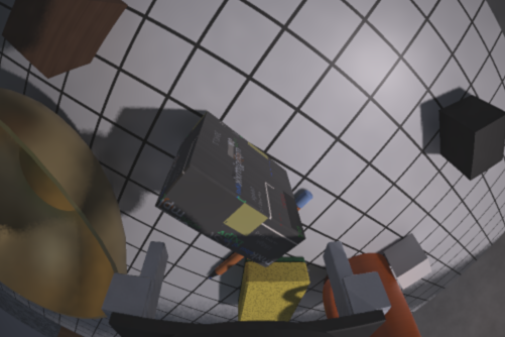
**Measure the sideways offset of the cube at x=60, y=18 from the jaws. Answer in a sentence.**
The TCP must translate sideways to align with the cube at x=60, y=18, by 8.8 centimeters to the left.

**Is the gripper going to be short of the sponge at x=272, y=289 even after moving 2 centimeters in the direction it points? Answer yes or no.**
Yes

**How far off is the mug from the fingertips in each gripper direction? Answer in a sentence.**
To land the fingertips on the mug, translate the gripper 12.0 centimeters to the right, 10.1 centimeters down and 2.3 centimeters back.

